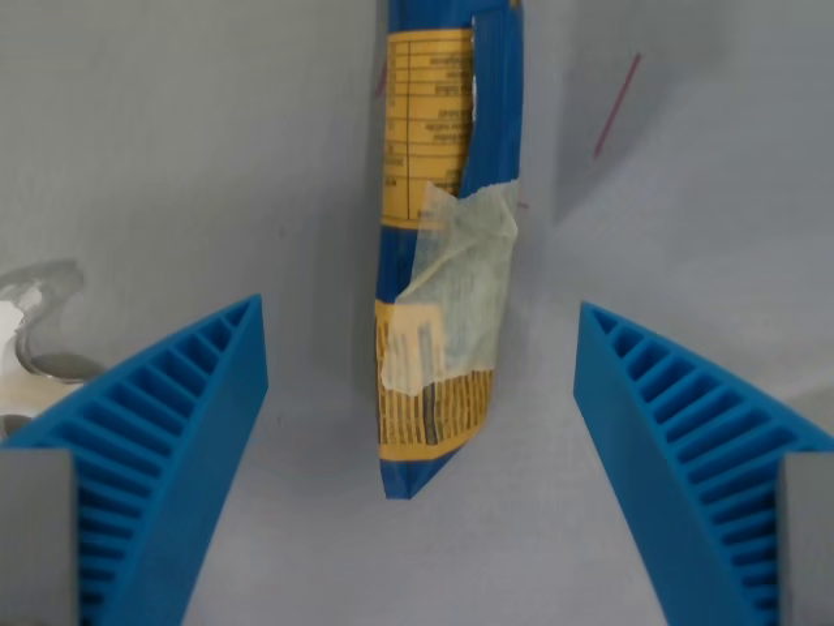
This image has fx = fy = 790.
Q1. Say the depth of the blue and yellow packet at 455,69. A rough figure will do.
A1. 192 mm

